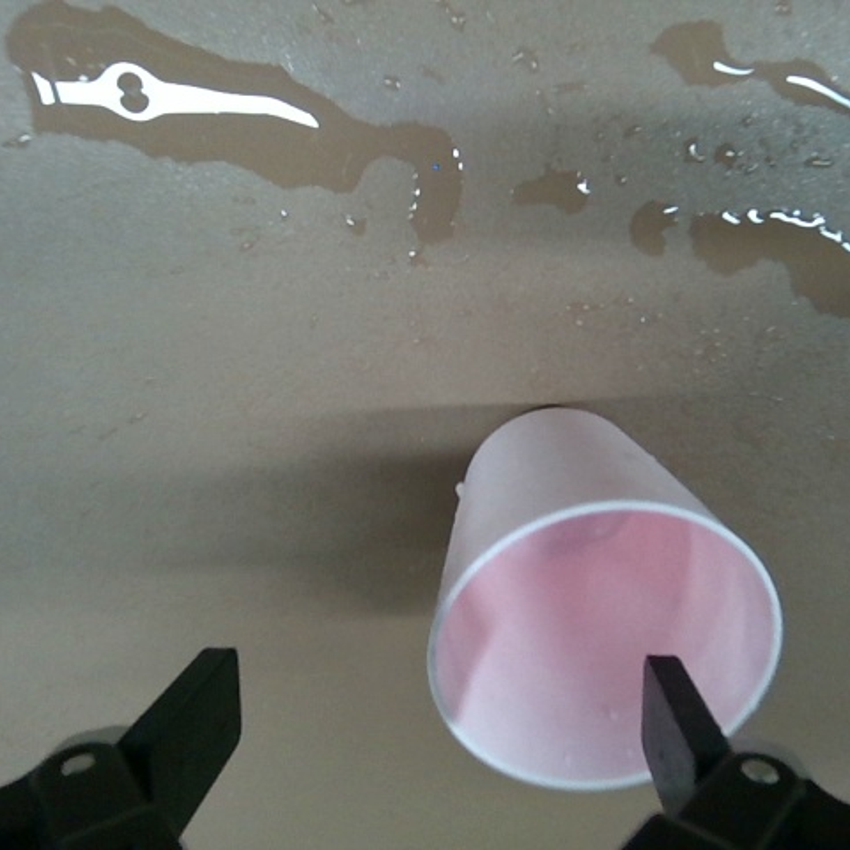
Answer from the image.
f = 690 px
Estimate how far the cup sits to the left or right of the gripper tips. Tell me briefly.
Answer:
Looks like 25 mm to the right.
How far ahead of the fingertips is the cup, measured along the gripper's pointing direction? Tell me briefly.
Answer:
The cup: 33 mm.
